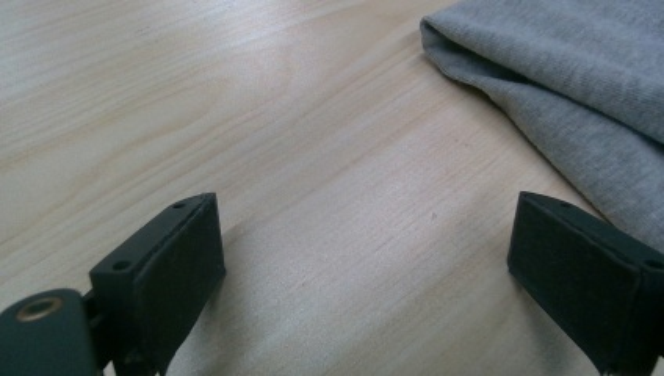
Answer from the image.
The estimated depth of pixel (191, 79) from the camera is 5.4 in.
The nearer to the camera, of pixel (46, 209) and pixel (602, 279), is pixel (602, 279).
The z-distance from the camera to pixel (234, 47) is 5.8 in.
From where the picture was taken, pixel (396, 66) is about 5.6 in away.
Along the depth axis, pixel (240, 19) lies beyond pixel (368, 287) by 2.2 in.
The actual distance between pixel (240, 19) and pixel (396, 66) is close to 3.0 in.
